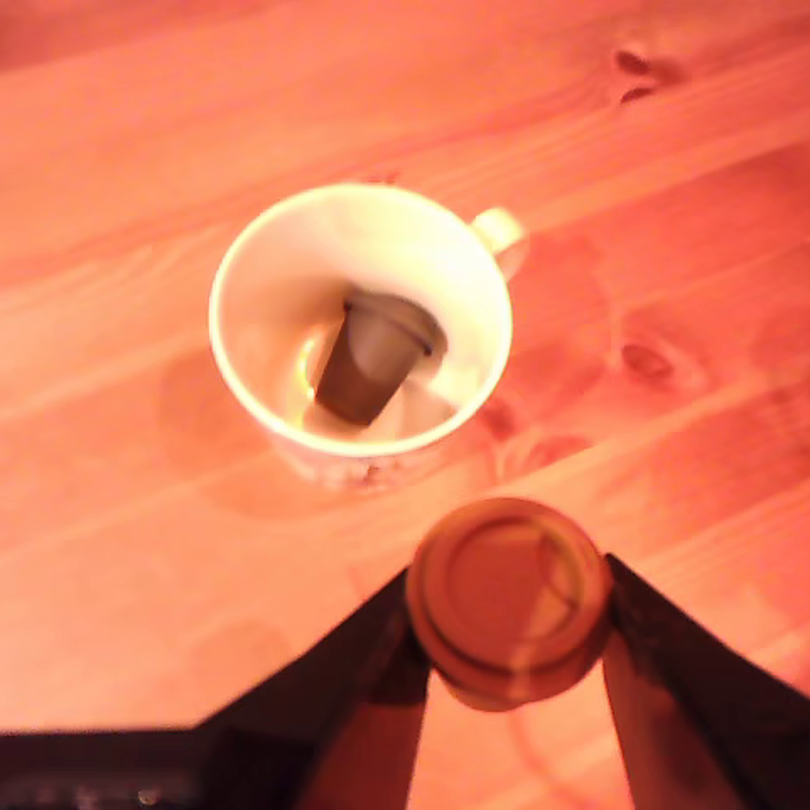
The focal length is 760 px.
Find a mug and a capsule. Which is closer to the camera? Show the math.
Mug: at (262, 253), depth ≈ 22.1 cm
Capsule: at (512, 596), depth ≈ 10.6 cm
Compare the depths: 10.6 < 22.1
Answer: capsule
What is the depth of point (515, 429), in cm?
29.3
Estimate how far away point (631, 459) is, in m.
0.30
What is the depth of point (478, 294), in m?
0.23
